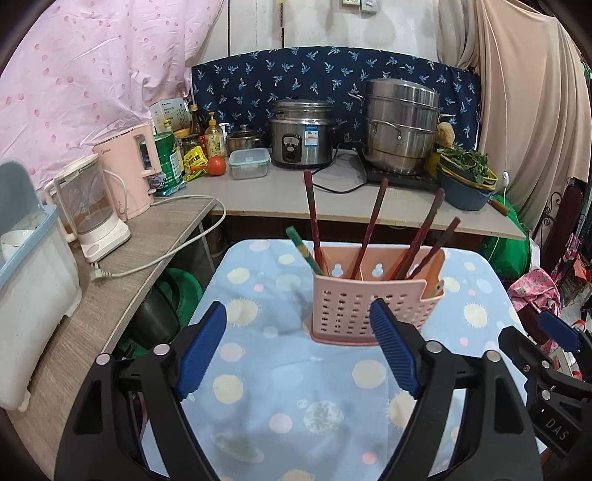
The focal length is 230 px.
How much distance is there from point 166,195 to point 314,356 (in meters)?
0.678

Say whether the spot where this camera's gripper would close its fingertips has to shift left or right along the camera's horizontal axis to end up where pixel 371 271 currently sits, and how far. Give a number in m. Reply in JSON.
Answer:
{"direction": "right", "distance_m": 0.106}

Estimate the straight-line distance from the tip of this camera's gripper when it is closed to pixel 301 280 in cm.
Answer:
31.3

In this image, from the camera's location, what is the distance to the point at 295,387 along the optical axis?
268 millimetres

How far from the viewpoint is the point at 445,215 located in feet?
1.904

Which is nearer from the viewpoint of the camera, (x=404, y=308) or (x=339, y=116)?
(x=404, y=308)

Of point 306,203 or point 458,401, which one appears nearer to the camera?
point 458,401

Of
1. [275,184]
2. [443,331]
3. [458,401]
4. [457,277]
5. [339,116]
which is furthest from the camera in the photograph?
[339,116]

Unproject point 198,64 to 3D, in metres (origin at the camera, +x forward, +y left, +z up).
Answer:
(0.853, 0.523, 0.930)

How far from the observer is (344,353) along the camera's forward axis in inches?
12.23

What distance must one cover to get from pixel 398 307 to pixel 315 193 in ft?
1.531

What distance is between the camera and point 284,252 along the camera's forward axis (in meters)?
0.513

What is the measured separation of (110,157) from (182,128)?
611 millimetres

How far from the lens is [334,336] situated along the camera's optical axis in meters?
0.316

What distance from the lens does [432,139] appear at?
24.55 inches

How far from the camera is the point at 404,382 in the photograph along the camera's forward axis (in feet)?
0.203

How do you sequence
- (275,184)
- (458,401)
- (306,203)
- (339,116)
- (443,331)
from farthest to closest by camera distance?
(339,116), (275,184), (306,203), (443,331), (458,401)

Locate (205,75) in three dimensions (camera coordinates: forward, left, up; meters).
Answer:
(0.852, 0.459, 0.823)

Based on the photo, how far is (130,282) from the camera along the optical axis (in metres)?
0.334

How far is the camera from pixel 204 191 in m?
0.704

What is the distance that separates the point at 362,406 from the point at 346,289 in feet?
0.560

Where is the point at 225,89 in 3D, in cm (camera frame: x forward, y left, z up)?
(90.6, 35.2, 74.2)

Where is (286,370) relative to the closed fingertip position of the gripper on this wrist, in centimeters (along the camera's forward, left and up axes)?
(16.1, 1.4, -15.4)

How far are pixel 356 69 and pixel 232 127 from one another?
2.243 ft

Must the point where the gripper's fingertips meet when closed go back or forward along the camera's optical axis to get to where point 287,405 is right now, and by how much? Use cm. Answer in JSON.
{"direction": "forward", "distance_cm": 11.6}

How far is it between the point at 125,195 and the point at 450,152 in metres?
0.969
